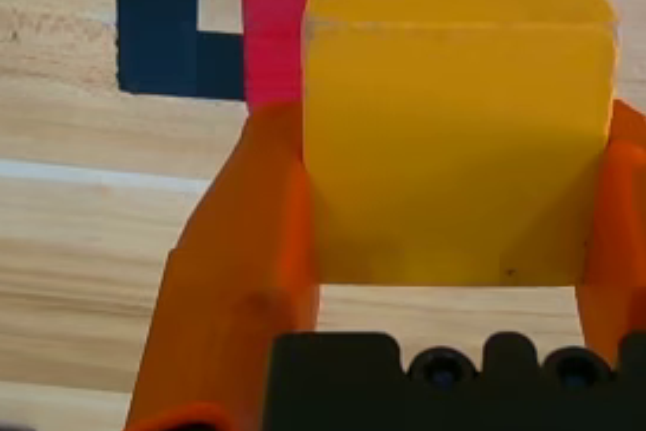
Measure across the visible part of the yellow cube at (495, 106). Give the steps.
Physical size ≈ 4.0 cm
Opposite edges: (305, 102), (610, 109)
Apparent size = √((610 − 305)² + (109 − 102)²) = 305 px
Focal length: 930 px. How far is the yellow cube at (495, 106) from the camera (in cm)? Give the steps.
Depth = focal length × physical size / apparent size = 930 × 4.0 / 305 = 12.2 cm
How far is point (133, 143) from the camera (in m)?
0.250
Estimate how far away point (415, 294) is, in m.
0.275
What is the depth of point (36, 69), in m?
0.238
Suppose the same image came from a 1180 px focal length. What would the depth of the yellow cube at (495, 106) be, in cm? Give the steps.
Depth = focal length × physical size / apparent size = 1180 × 4.0 / 305 = 15.5 cm
